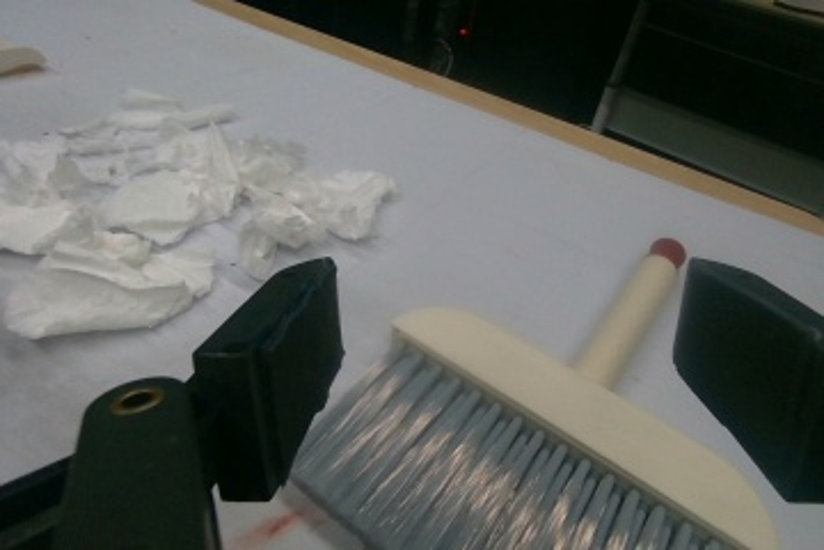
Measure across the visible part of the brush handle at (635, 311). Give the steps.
Real size ~ 2.0 cm
Opposite edges: (617, 301), (650, 321)
Size in the image = sqrt((650 - 617)**2 + (321 - 301)**2) = 39 px
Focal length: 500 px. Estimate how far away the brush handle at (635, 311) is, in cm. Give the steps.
Distance = focal length * real size / size in the image = 500 * 2.0 / 39 = 25.6 cm
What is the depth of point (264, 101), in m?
0.399
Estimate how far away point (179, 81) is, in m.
0.400
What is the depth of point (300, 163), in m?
0.337
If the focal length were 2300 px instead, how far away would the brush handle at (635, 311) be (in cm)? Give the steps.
Distance = focal length * real size / size in the image = 2300 * 2.0 / 39 = 117.9 cm
